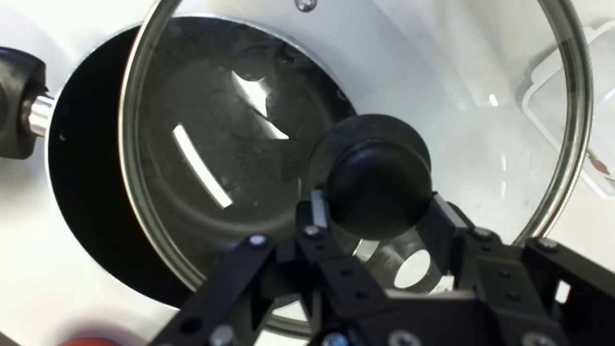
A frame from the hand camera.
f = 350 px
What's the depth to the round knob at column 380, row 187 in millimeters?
141
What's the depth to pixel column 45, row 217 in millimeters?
389
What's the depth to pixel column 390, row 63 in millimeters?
320
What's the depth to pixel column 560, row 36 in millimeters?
175
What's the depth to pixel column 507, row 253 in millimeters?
118
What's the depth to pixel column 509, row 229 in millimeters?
382
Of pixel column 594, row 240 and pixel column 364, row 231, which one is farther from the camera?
pixel column 594, row 240
